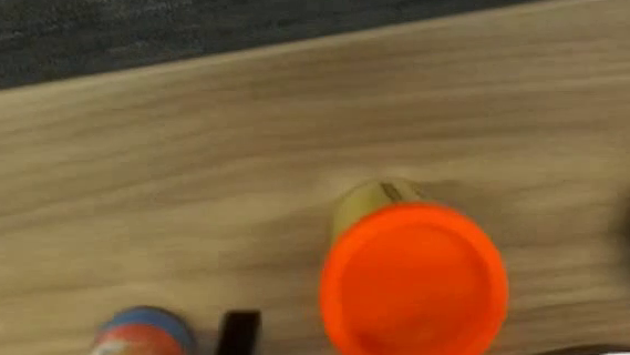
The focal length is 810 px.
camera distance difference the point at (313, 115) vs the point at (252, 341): 12.0 centimetres
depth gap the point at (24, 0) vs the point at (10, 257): 104.7 centimetres
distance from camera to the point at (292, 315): 27.6 centimetres
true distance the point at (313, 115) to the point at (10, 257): 10.9 centimetres
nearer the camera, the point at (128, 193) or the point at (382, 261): the point at (382, 261)
